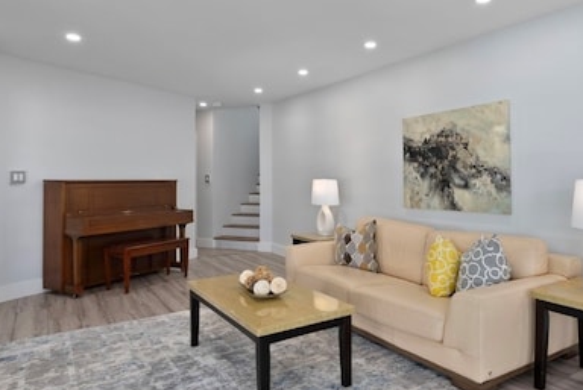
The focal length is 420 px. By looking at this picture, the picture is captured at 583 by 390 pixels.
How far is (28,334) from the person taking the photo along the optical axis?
3.75 metres

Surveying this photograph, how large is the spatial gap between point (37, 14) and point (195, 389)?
10.2 feet

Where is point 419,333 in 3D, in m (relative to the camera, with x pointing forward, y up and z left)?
(2.63, -0.87, -0.83)

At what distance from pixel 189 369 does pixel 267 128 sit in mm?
4591

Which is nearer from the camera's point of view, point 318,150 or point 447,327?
point 447,327

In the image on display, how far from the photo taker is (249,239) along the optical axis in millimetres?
7262

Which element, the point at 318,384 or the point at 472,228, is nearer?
the point at 318,384

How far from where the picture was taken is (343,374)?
254 cm

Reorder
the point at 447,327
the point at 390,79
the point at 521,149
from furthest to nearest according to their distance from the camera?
the point at 390,79 > the point at 521,149 > the point at 447,327

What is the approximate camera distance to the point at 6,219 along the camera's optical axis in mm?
4897

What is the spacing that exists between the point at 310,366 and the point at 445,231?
157 cm

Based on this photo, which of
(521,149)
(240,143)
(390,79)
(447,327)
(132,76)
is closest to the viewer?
(447,327)

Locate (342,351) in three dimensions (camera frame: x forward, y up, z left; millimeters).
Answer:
(2564, -938, -324)

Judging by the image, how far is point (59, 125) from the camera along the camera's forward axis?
5229 millimetres

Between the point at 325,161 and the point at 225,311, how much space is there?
3242mm

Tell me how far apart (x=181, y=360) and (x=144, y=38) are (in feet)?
9.08

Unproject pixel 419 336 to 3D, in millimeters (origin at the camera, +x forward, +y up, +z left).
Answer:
(2644, -898, -833)

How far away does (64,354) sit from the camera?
10.8ft

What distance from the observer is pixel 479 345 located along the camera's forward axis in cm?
224

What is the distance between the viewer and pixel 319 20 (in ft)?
10.8

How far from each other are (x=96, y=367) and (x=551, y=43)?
12.8ft

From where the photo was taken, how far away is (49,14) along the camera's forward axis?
3.57 metres
